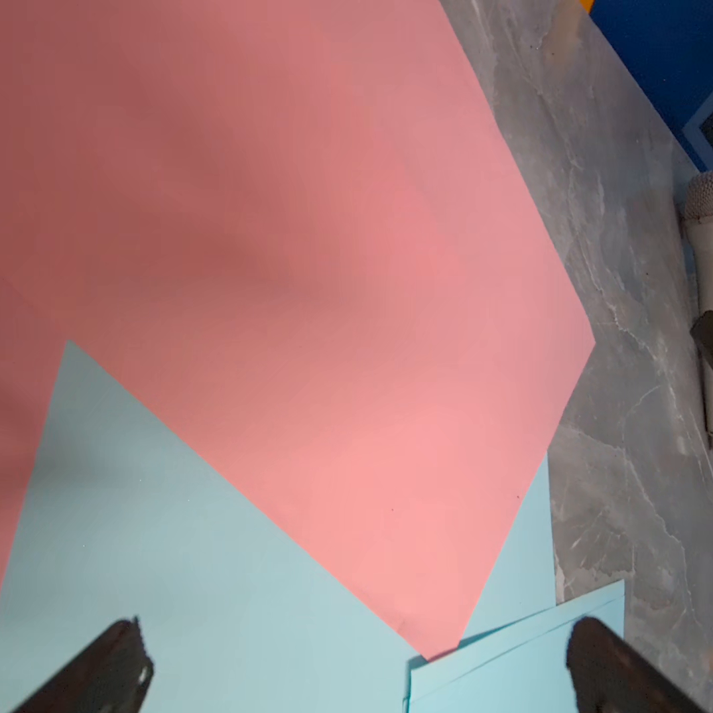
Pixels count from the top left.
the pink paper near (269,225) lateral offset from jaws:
3.2 cm left
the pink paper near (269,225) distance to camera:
15.8 cm
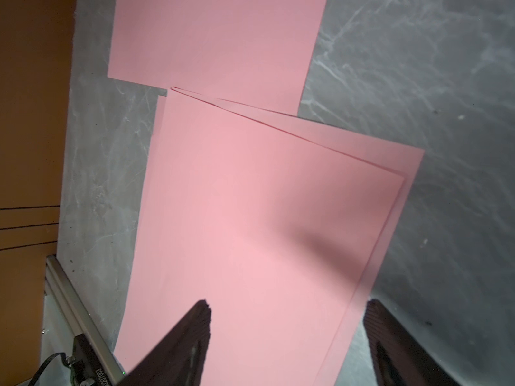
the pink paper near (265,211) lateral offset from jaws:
1.6 cm left
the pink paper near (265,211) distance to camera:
14.6 cm
